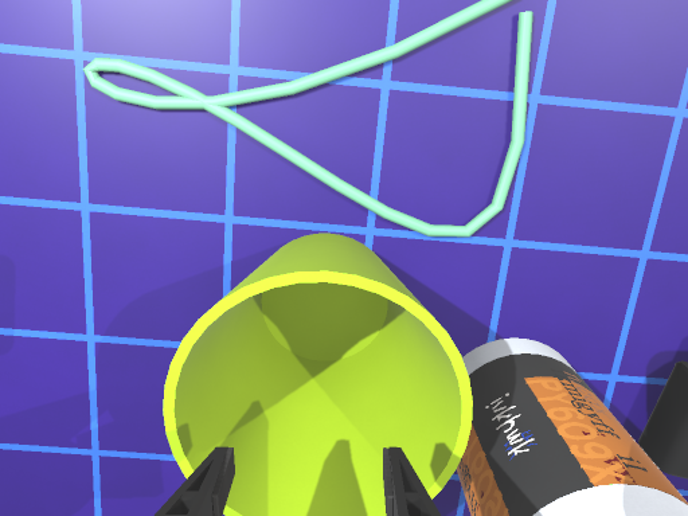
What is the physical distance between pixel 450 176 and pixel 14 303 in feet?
0.617

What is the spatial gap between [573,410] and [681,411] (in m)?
0.079

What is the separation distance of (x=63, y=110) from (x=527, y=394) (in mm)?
201

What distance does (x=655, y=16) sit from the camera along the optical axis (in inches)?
8.10

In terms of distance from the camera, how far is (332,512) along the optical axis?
169 millimetres

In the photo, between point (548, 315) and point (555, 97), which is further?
point (548, 315)

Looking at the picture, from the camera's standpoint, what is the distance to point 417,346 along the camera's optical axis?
19.1cm

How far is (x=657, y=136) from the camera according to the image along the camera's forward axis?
8.59 inches

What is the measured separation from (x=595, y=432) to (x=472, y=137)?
0.113 metres

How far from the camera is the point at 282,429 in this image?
0.197 meters

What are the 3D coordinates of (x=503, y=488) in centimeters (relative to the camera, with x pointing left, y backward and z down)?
(-4.9, -17.1, 7.0)

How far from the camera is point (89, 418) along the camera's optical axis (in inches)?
9.87

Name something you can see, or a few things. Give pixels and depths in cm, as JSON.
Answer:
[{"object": "cup", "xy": [319, 384], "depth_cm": 22.5}]

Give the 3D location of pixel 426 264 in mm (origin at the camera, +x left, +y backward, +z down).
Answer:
(-34, -232, 2)

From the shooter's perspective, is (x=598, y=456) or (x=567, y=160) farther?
(x=567, y=160)

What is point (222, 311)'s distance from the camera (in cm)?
14.2

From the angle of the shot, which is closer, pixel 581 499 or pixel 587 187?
pixel 581 499

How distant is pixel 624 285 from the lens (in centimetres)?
23.6
